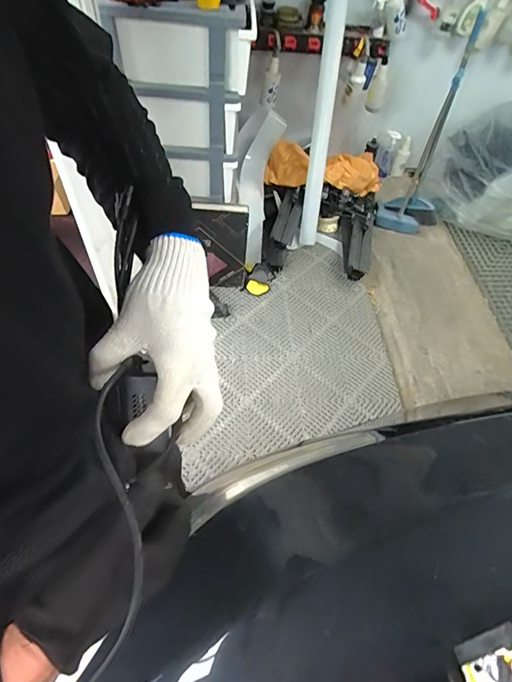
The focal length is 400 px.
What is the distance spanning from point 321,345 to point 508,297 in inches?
28.25

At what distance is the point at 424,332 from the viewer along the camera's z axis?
153.0cm

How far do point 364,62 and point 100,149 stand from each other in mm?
1280

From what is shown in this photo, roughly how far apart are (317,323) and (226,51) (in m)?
0.93

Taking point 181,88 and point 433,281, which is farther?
point 433,281

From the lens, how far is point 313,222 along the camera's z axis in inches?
67.76

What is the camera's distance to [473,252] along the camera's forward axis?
161.0 cm

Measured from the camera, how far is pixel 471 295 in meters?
1.54

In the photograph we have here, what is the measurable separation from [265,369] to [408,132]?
1.03 metres

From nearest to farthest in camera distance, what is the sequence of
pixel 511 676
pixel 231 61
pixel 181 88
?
pixel 511 676 < pixel 231 61 < pixel 181 88

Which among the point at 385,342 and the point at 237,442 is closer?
the point at 237,442

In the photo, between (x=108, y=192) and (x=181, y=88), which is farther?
(x=181, y=88)

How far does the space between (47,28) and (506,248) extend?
5.562ft

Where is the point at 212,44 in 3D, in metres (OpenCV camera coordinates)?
(-0.108, -0.732, 1.000)

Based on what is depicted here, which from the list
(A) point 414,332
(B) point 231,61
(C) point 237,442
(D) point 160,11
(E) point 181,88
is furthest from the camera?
(A) point 414,332

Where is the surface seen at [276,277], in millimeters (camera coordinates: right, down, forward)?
(85, -263, 1676)

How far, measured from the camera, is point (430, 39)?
44.06 inches

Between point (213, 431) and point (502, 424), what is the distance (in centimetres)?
97.0

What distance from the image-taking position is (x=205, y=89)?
1098 millimetres

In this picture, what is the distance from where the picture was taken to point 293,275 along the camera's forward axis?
1.71m

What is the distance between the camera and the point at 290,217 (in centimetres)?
168.5

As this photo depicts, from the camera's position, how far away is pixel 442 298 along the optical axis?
1.56 metres

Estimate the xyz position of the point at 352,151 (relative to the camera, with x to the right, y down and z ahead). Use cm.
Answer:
(40.1, -78.8, 167.6)
